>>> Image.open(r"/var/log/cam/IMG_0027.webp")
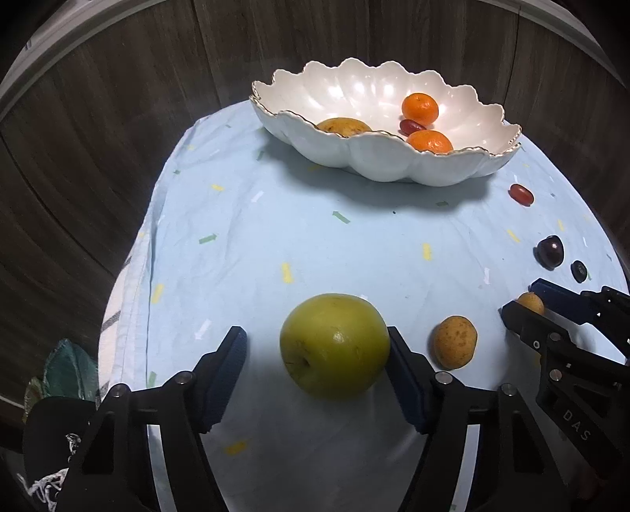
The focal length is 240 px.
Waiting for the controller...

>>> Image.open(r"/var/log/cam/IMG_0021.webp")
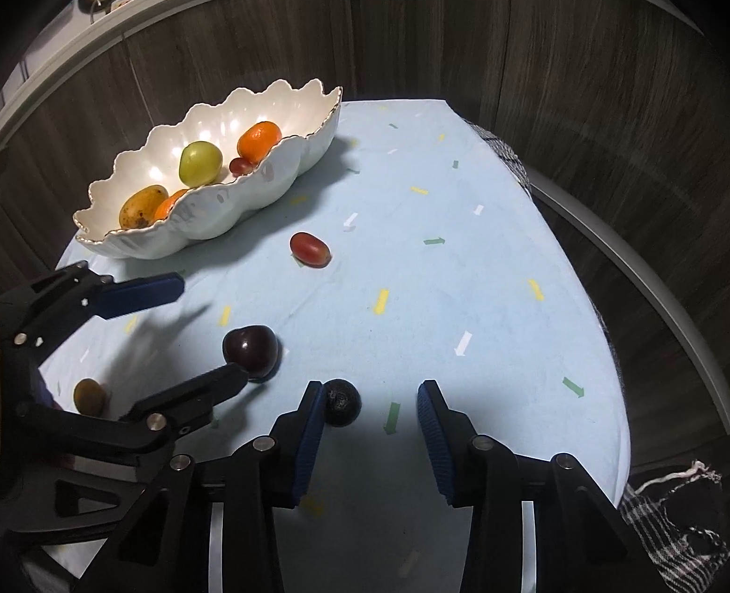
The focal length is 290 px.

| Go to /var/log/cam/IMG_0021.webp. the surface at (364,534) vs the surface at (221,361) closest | the surface at (364,534) |
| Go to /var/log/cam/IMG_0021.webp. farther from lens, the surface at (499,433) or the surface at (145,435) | the surface at (499,433) |
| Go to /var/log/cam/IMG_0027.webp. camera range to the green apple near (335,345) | 3.3 in |
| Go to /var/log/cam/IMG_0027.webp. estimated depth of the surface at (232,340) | 4.1 in |
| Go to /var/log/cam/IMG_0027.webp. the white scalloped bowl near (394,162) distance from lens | 5.2 in |
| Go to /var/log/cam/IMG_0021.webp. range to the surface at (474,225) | 7.4 in |
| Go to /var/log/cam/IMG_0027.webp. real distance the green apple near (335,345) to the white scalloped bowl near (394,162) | 4.5 in |
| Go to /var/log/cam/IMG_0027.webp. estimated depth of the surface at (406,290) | 5.5 in |
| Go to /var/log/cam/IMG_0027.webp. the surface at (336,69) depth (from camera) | 10.1 in |
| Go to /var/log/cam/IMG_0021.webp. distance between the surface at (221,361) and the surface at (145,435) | 3.2 in |
